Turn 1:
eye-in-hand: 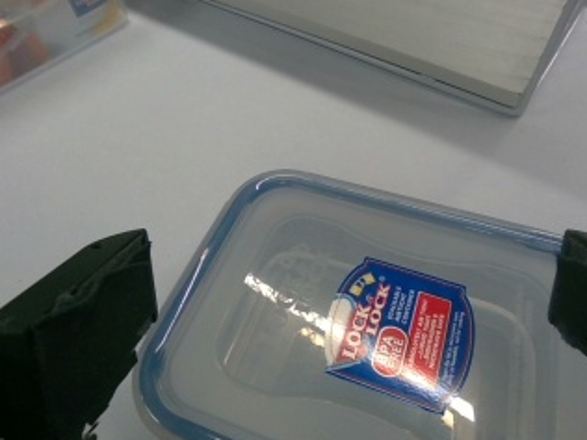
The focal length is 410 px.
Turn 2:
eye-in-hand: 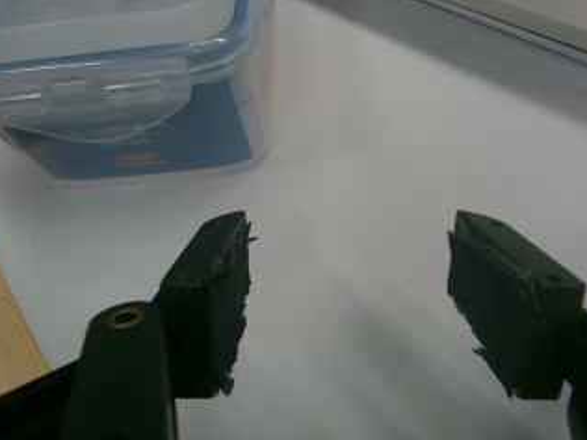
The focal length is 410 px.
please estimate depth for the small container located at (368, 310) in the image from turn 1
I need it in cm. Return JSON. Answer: {"estimate_cm": 16.3}
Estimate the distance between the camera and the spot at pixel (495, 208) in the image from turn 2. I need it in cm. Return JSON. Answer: {"estimate_cm": 16.1}
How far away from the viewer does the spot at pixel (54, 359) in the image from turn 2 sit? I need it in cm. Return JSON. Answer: {"estimate_cm": 15.5}
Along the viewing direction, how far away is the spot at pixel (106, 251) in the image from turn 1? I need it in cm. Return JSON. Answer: {"estimate_cm": 7.9}
